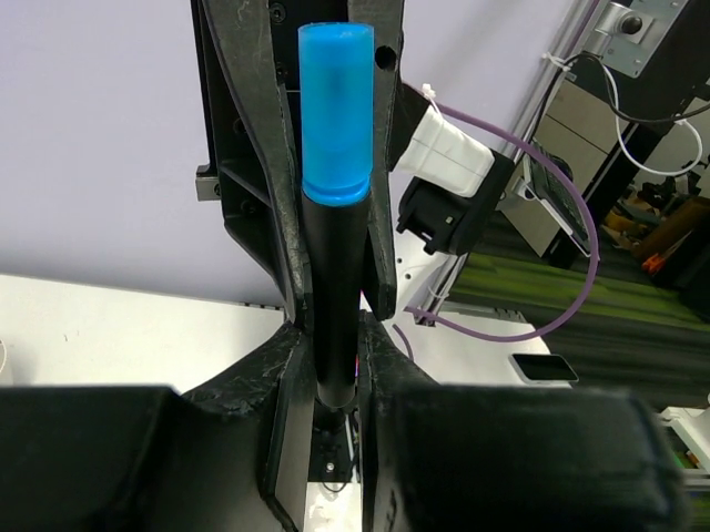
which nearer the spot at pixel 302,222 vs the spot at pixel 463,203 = the spot at pixel 302,222
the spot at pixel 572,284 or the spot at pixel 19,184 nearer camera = the spot at pixel 19,184
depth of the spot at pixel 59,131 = 63.8cm
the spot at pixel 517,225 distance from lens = 365.6cm
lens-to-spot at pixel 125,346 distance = 67.3cm
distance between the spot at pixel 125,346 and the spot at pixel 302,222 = 66.7cm
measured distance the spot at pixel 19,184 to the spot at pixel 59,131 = 11.8cm
